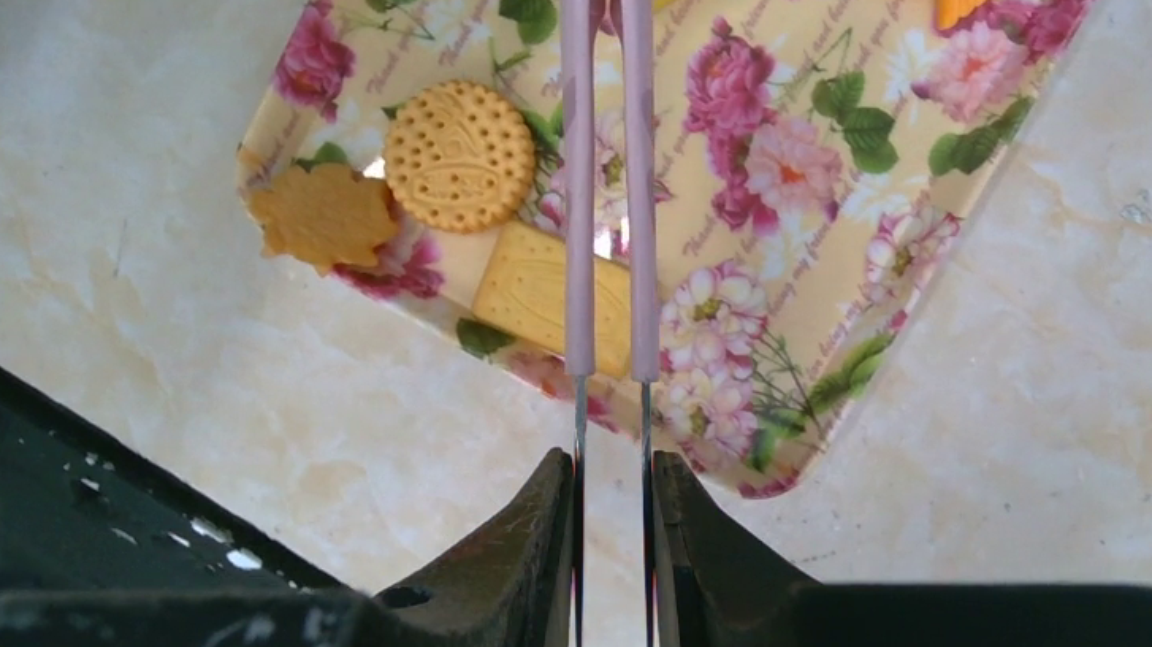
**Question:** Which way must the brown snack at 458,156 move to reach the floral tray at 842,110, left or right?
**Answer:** Right

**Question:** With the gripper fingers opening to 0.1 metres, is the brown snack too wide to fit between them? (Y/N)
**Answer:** N

